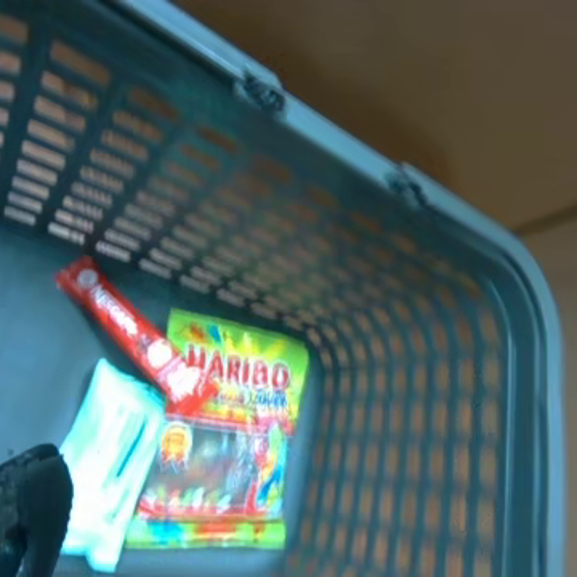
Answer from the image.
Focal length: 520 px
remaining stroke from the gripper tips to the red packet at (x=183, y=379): 28.4 cm
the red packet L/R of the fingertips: left
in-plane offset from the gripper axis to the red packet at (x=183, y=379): left 13.0 cm, down 18.5 cm
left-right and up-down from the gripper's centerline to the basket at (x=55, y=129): left 16.2 cm, up 2.5 cm
